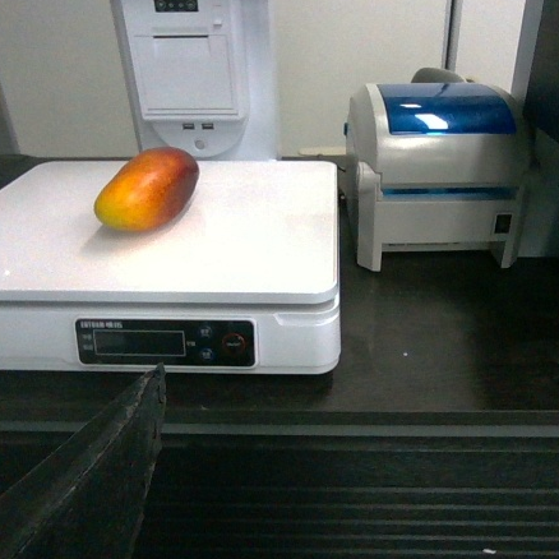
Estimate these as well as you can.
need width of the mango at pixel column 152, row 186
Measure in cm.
5.8 cm
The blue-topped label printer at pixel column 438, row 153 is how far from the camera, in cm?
49.1 cm
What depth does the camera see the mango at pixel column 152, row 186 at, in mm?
423 mm
